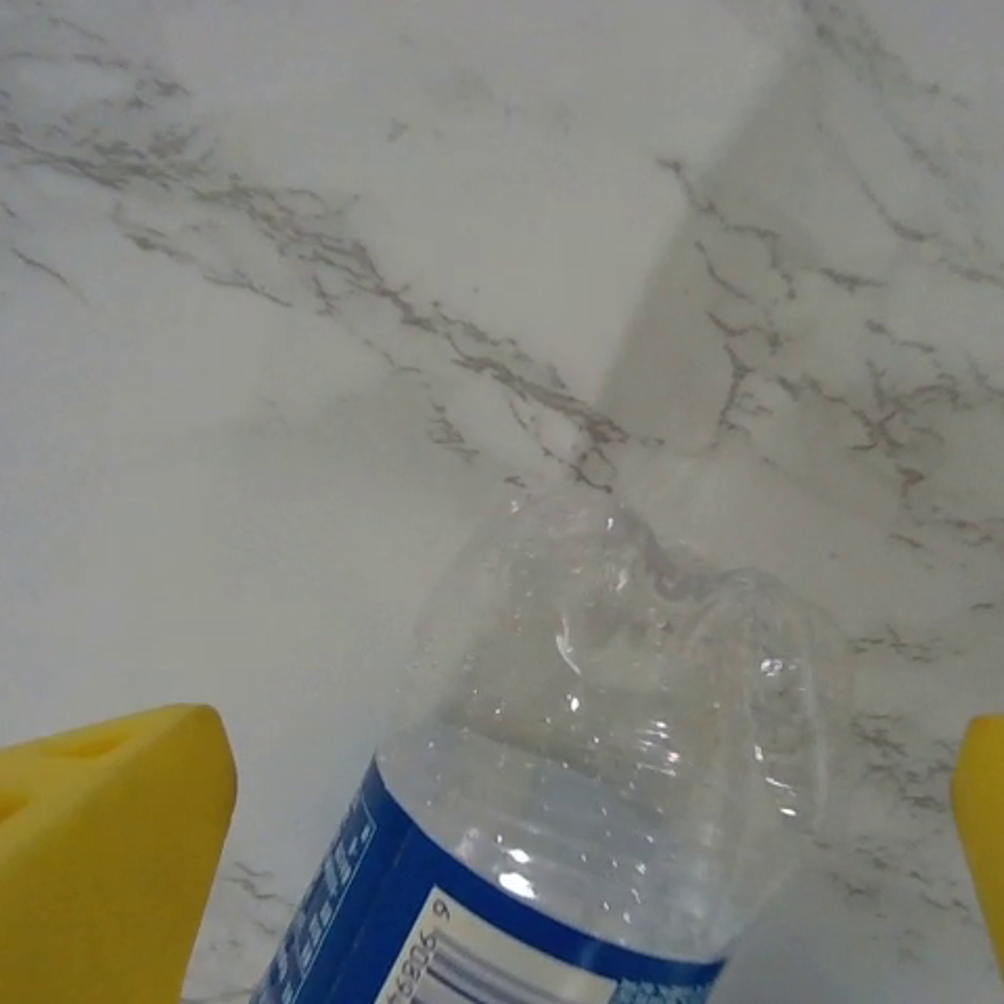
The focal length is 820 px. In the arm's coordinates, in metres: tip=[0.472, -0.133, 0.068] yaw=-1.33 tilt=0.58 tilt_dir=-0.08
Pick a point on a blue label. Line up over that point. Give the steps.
Blue label: at (400, 925)
Going straight down, the gripper lands at: (533, 670)
Offset right in the picture ≈ -0.022 m
Offset up in the picture ≈ -0.020 m
Picture right, in the arm's axes = (cos(yaw), sin(yaw)) = (cos(-1.33), sin(-1.33)) = (0.238, -0.971)
Picture up, in the arm's axes = (-sin(yaw), cos(yaw)) = (0.971, 0.238)
Move = offset right × picture right + offset up × picture up = -0.022 × (0.238, -0.971) + (-0.020) × (0.971, 0.238) = (-0.025, 0.017) m
Target = tip + move = (0.472, -0.133) + (-0.025, 0.017) = (0.447, -0.116) m
Length of the move = √((-0.025)² + 0.017²) = 0.030 m
Lined up already (within 0.02 m)? 0.030 ≥ 0.02, so no
